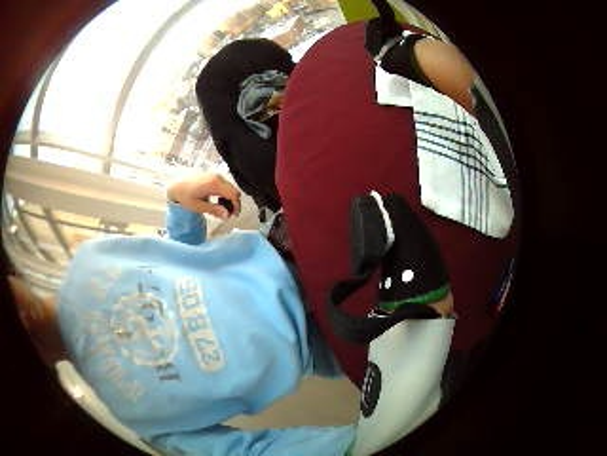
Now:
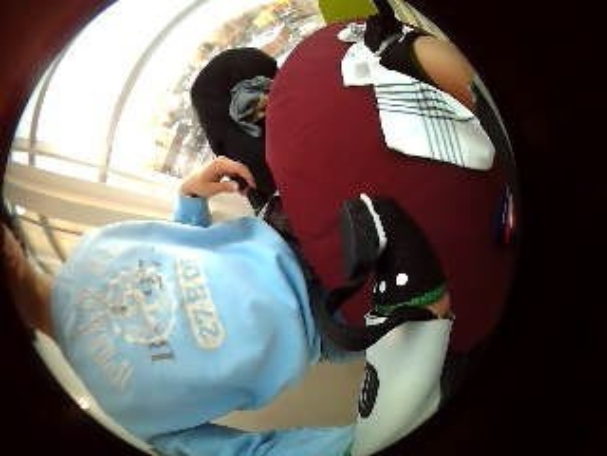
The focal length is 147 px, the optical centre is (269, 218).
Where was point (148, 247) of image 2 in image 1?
[147, 270]
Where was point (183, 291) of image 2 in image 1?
[184, 321]
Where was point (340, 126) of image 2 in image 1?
[365, 160]
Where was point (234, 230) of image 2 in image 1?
[234, 250]
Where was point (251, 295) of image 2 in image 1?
[250, 325]
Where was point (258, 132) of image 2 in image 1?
[268, 132]
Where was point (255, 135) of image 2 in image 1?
[263, 137]
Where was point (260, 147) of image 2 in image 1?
[269, 151]
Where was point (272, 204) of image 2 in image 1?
[277, 220]
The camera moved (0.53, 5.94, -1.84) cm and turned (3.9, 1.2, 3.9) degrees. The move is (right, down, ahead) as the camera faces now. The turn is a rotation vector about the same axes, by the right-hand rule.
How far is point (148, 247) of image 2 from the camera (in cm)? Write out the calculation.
Match in image 1: (147, 270)
Lens distortion: too large to triangulate
Estimated depth ≈ 19.4 cm
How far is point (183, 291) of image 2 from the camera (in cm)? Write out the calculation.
Match in image 1: (184, 321)
Lens distortion: too large to triangulate
Estimated depth ≈ 16.4 cm
